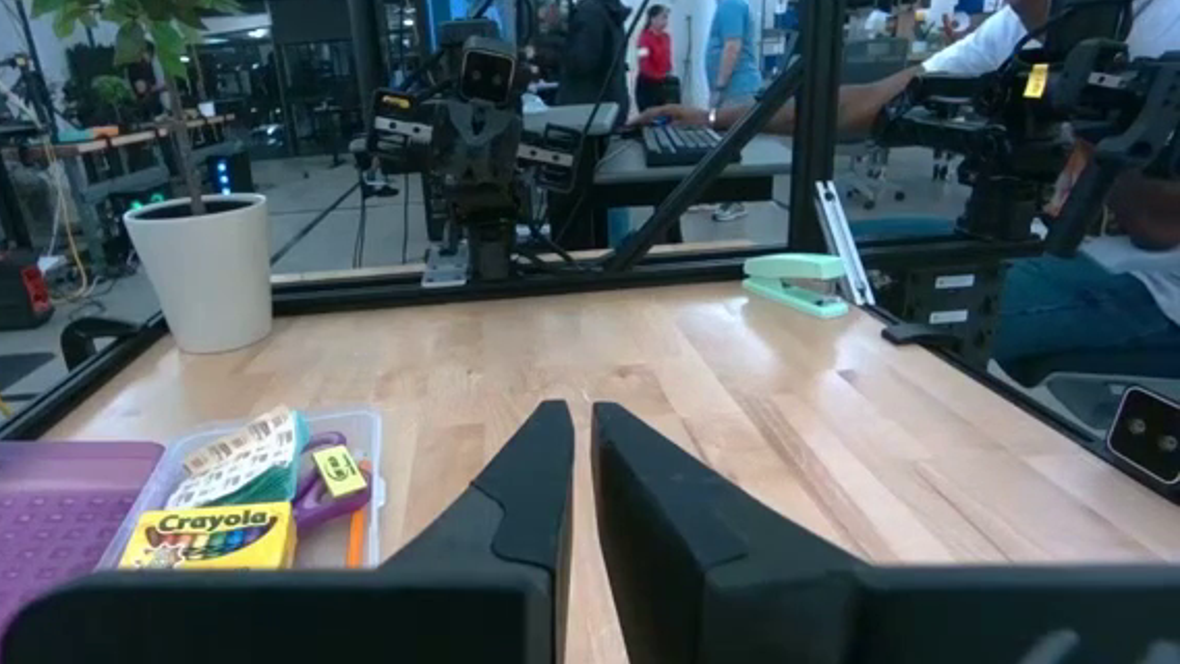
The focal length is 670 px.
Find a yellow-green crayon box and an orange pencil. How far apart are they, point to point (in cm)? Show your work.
Yellow-green crayon box: pixel (229, 538), depth ≈ 32.2 cm
Orange pencil: pixel (361, 515), depth ≈ 37.9 cm
Gap in the image plane ≈ 5.1 cm
Depth gap = 37.9 - 32.2 = 5.7 cm
Straight-line distance = √(gap in the image plane² + depth gap²) = √(5.1² + 5.7²) = 7.6 cm
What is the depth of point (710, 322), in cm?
66.1
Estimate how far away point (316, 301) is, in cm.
76.8
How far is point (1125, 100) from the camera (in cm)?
58.3
